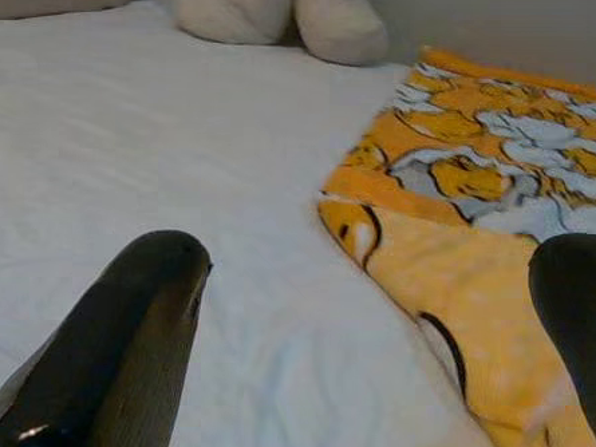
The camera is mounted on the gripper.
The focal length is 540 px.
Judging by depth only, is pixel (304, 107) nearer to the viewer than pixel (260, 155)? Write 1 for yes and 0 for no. 0
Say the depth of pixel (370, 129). Roughly 760 millimetres.
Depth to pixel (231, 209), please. Looks like 547 millimetres.
